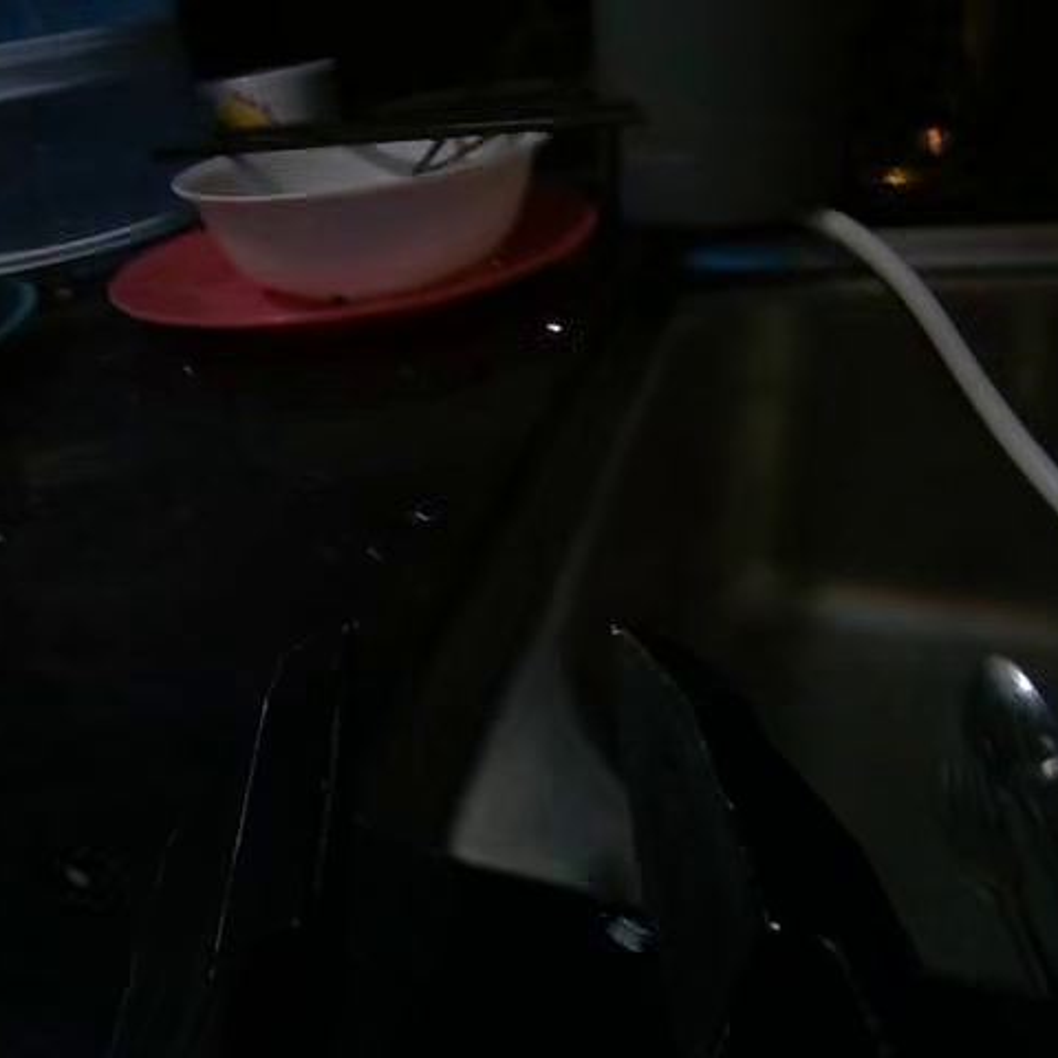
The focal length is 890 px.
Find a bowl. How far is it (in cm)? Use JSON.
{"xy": [320, 221], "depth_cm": 33.0}
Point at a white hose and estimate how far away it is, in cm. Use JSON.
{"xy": [1052, 483], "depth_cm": 38.4}
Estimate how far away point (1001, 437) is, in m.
0.402
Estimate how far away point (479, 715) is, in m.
0.193
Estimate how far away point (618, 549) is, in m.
0.282
